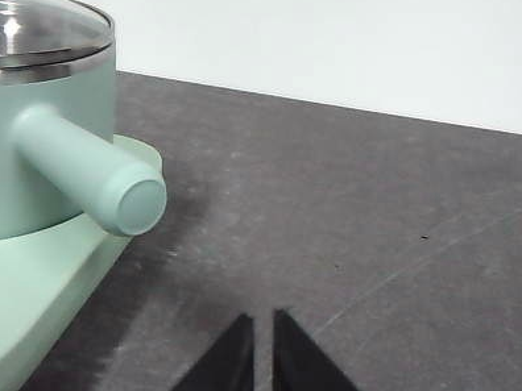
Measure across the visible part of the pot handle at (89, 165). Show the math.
Actual size ≈ 2.9 cm
Opposite edges: (68, 197), (106, 141)
Size in pixels = √((106 − 68)² + (197 − 141)²) = 68 px
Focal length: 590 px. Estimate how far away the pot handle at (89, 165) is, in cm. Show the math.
Distance from the camera = focal length × actual size ÷ size in pixels = 590 × 2.9 ÷ 68 = 25.2 cm
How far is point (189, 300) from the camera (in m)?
0.359
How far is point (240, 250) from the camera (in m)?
0.415
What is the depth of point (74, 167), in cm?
24.8
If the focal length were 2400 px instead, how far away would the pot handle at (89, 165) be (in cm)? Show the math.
Distance from the camera = focal length × actual size ÷ size in pixels = 2400 × 2.9 ÷ 68 = 102.4 cm
